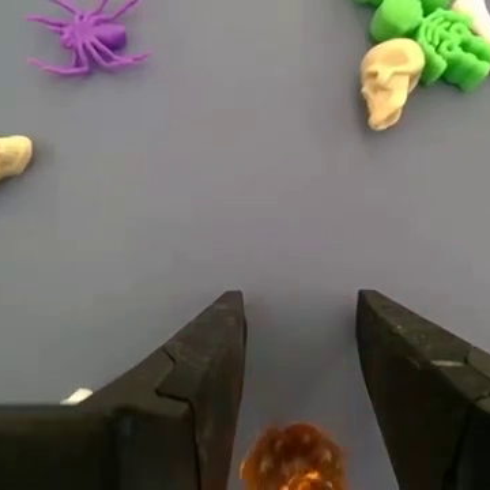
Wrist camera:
Operator: If objects were handed over in order from the top of the image to the bottom, which of the orange pumpkin or the purple spider would be handed over last?
Robot: The orange pumpkin
Operator: Splitting the image with a vertical line between the orange pumpkin and the green skeleton, is the green skeleton in the left or right part?
Robot: Right
Operator: When handing tools across in bottom-to-top image order, which of the green skeleton or the orange pumpkin passes over first?
Robot: The orange pumpkin
Operator: Which way do you tap the orange pumpkin, right or left in this view, to close the gap between it and the green skeleton?
Robot: Right
Operator: To group a napkin with the purple spider, which side of the photo, right or left, should it be placed on?
Robot: Left
